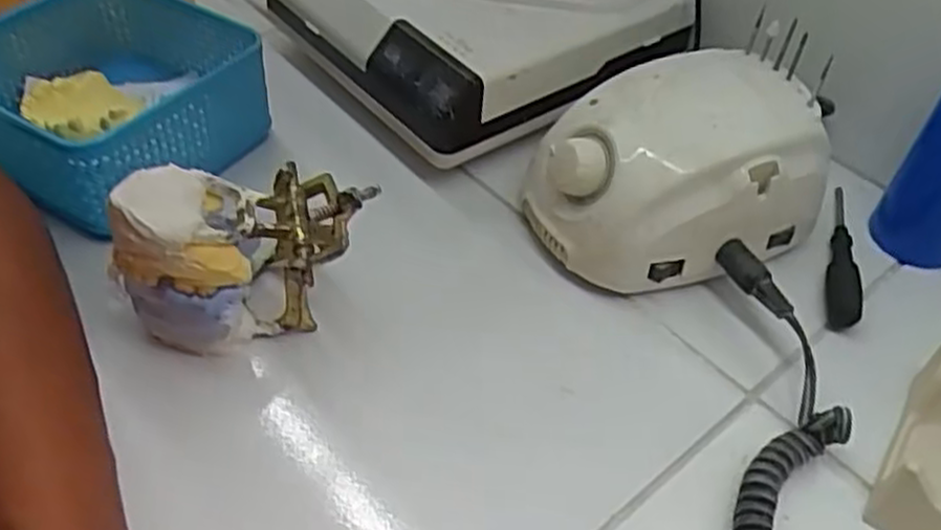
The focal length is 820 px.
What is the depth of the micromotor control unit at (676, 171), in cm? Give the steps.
Edges: (523, 179), (827, 179)
Actual size ≈ 15.9 cm
Size in the image = 827 − 523 = 304 px
Depth = focal length × actual size ÷ size in the image = 820 × 15.9 ÷ 304 = 42.9 cm
